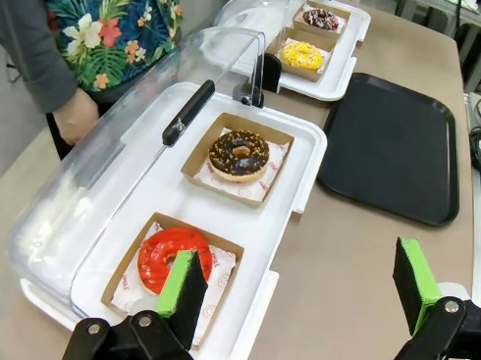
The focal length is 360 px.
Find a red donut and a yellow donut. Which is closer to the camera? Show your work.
Red donut: pixel (159, 249), depth ≈ 40.4 cm
Yellow donut: pixel (301, 55), depth ≈ 73.7 cm
Compare the depths: 40.4 < 73.7
Answer: red donut
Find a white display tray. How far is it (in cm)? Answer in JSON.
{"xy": [330, 87], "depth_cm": 72.2}
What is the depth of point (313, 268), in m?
0.458
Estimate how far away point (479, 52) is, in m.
1.756
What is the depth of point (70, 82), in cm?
49.6
